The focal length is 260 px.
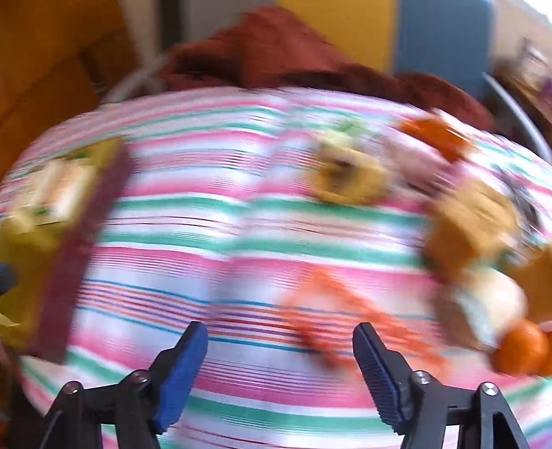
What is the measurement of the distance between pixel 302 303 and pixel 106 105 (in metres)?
0.739

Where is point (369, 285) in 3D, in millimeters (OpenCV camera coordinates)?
(73, 47, 185)

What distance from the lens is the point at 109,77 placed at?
35.57 inches

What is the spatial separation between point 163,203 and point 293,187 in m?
0.135

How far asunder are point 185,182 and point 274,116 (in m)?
0.160

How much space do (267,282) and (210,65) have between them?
0.463 metres

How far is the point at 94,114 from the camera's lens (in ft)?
1.518

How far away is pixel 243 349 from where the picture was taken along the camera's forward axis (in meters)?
0.163

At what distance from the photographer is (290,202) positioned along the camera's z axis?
9.23 inches

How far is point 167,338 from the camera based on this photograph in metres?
0.172

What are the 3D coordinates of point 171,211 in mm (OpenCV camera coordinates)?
(-104, -15, 241)

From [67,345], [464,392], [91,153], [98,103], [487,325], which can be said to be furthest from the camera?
[98,103]

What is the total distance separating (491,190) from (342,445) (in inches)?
8.87

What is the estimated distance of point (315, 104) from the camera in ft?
1.106

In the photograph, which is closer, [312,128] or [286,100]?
[312,128]

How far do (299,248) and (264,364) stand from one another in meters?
0.095

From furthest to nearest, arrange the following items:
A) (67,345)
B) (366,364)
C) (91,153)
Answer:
(91,153) > (67,345) > (366,364)

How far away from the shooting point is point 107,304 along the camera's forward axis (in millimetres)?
189

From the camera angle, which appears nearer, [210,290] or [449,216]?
[449,216]

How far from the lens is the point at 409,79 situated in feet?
1.216

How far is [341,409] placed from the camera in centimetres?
13.3

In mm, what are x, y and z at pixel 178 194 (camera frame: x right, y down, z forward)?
(-103, -34, 255)

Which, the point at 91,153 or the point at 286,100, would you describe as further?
the point at 286,100
